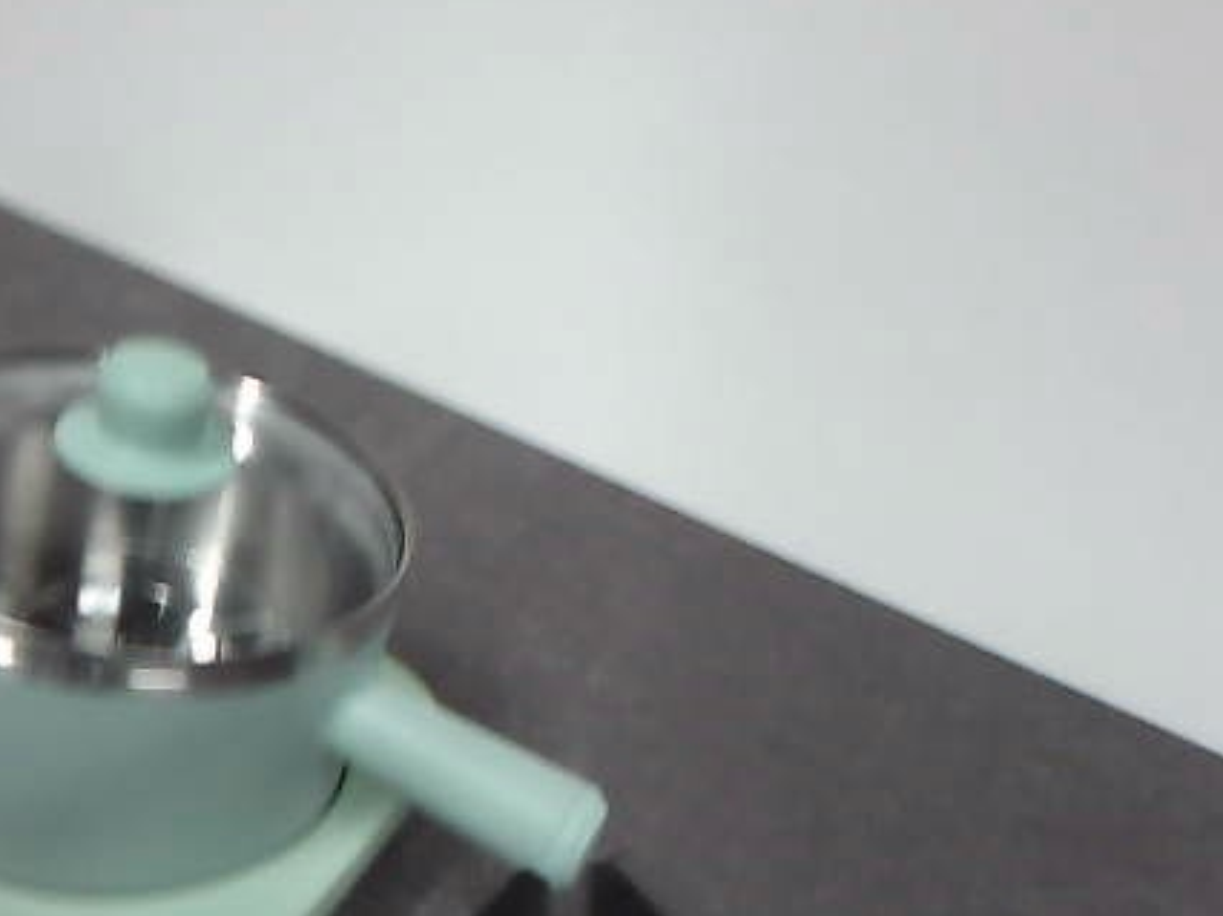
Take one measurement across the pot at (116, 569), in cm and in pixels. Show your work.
Physical size: about 14.4 cm
Opposite edges: (211, 375), (221, 872)
Size in the image = sqrt((221 - 211)^2 + (872 - 375)^2) = 497 px
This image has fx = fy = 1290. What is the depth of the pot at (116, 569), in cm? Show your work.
Distance = focal length * physical size / size in the image = 1290 * 14.4 / 497 = 37.4 cm
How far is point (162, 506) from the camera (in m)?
0.396
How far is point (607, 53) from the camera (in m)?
0.700
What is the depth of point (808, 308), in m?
0.719
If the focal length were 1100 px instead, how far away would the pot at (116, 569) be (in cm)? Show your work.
Distance = focal length * physical size / size in the image = 1100 * 14.4 / 497 = 31.9 cm
